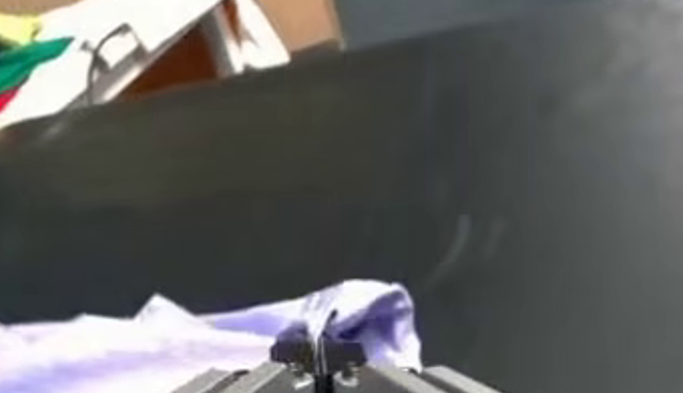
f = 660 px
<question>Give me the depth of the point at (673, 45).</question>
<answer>39.8 cm</answer>
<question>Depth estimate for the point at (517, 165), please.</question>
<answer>35.1 cm</answer>
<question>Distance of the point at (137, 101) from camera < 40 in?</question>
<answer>Yep</answer>
